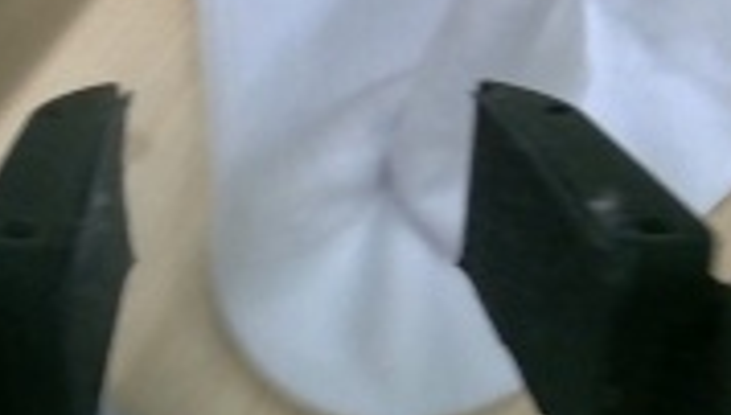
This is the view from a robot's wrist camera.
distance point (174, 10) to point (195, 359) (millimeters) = 69
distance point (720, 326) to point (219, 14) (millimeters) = 125
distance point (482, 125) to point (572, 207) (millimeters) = 20
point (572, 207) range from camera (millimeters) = 82
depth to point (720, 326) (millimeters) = 75
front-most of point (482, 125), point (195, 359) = point (482, 125)
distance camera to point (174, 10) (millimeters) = 174
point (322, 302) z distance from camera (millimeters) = 165
